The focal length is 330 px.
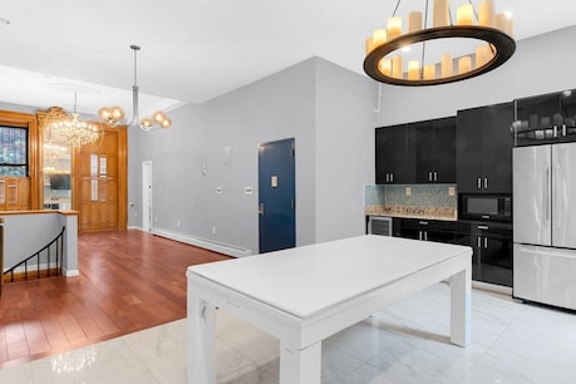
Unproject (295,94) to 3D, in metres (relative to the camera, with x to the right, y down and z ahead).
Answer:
(0.14, -1.39, 4.73)

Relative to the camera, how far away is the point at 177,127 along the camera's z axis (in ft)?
26.2

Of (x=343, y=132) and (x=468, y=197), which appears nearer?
(x=468, y=197)

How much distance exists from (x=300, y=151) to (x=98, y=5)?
2635 millimetres

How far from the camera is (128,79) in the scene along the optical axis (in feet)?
18.2

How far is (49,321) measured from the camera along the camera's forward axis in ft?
10.9

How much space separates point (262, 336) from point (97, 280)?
9.99 feet

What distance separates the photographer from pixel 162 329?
120 inches

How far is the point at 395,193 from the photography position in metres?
5.19

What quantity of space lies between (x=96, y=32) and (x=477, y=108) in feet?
14.7

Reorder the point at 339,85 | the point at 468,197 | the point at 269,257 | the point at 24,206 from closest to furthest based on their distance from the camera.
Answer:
the point at 269,257 → the point at 468,197 → the point at 339,85 → the point at 24,206

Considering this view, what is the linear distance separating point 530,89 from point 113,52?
16.7 feet

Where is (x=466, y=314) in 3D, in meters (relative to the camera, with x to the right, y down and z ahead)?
(1.40, 0.95, 2.44)

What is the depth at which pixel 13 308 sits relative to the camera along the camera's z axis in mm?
3739

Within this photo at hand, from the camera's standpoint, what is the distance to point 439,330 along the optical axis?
9.05ft

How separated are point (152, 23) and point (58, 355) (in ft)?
10.5

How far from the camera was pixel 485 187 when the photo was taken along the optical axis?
12.2 ft

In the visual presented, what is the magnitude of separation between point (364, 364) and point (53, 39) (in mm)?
4789

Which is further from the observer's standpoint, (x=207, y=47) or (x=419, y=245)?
(x=207, y=47)

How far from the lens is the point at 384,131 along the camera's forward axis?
5.03m

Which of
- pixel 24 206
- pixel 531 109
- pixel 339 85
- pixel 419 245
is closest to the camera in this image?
pixel 419 245

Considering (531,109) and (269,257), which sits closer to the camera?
(269,257)

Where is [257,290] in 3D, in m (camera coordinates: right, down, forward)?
(-0.13, 0.46, 1.55)
